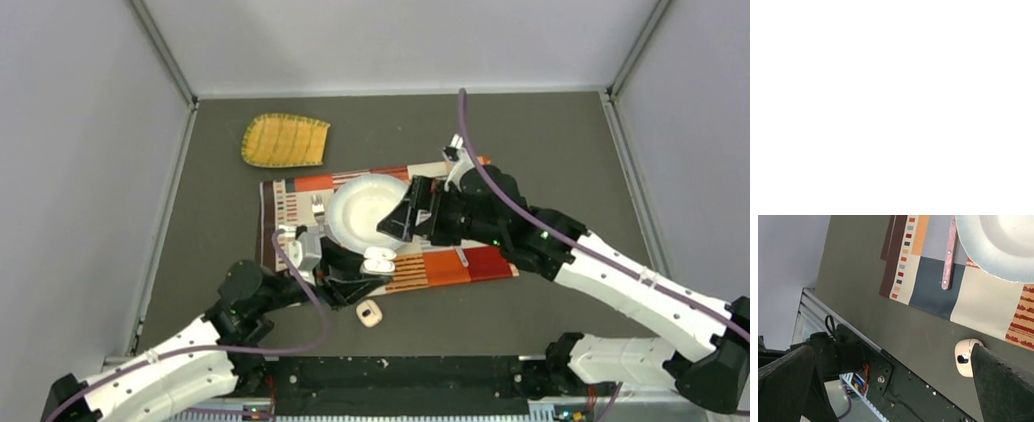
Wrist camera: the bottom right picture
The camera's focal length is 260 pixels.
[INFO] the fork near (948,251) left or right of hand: Right.
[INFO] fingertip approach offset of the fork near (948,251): 0.257 metres.
